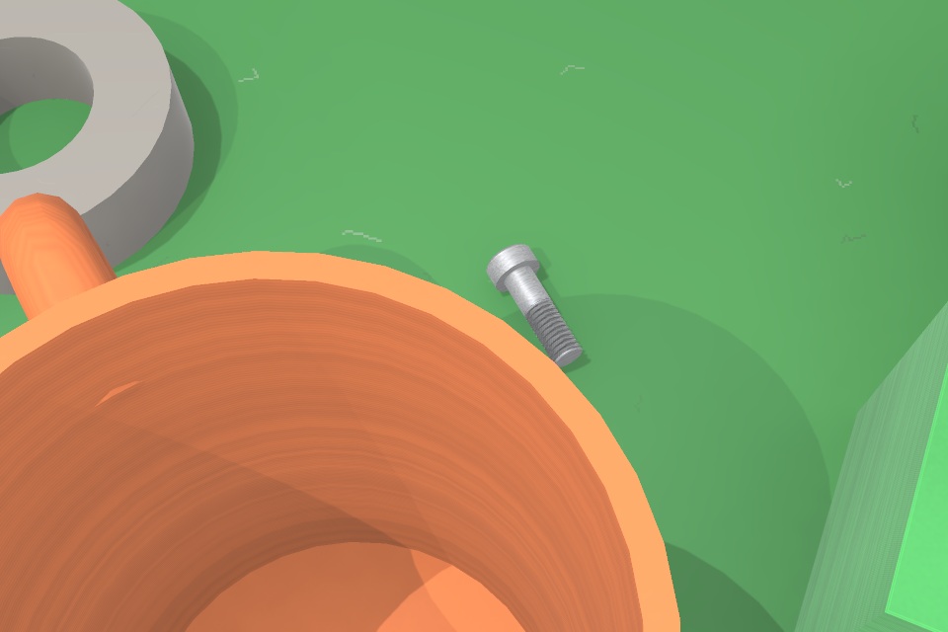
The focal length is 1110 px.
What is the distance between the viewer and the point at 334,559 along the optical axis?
18.3 centimetres

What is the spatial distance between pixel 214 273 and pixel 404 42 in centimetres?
14.5

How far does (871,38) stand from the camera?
238 mm

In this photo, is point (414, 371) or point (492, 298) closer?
point (414, 371)

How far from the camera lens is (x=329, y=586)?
18.1cm

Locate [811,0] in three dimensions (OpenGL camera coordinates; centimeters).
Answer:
(7.4, 6.9, -24.3)

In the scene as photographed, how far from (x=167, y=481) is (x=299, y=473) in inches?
0.80

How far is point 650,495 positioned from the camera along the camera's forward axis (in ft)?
0.629

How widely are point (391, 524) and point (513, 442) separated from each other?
0.063 metres

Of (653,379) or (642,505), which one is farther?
(653,379)

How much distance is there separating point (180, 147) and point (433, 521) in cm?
9.6

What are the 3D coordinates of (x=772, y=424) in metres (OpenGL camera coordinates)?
(0.053, -0.019, -0.198)

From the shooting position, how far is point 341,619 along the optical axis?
0.585 feet

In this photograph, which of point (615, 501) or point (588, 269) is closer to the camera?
point (615, 501)

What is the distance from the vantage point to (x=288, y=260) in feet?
0.344

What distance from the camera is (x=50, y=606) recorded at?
13.1cm

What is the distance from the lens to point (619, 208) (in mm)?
219
